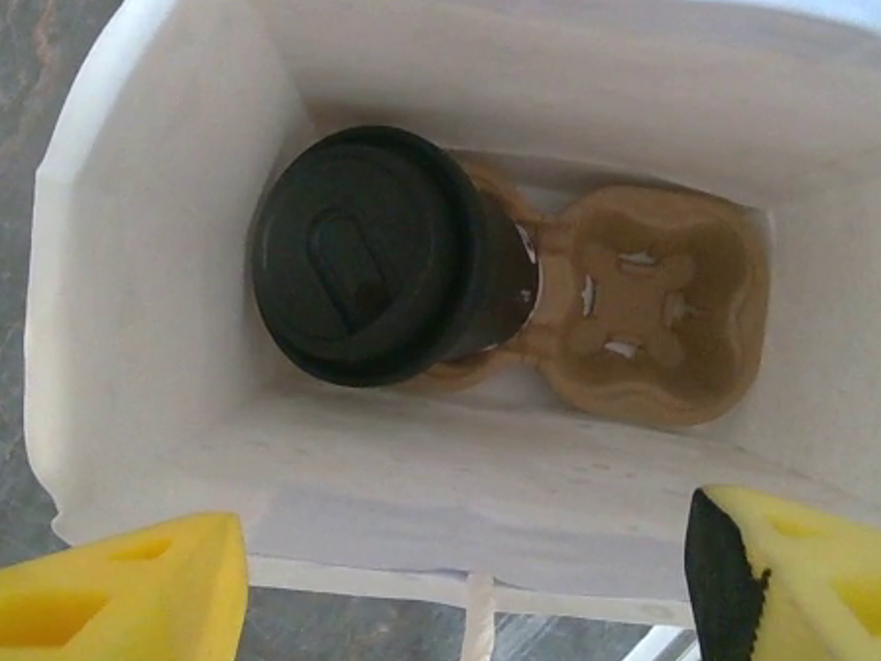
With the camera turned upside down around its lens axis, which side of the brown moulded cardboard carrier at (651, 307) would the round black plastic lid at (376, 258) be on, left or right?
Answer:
Right
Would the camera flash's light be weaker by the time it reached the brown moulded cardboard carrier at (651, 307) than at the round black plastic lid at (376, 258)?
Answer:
Yes
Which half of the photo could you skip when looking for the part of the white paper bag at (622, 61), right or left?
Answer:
Left
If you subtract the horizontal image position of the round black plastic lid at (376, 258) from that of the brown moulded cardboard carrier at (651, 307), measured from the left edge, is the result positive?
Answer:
Yes
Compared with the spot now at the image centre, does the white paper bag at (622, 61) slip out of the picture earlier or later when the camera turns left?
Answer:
Earlier
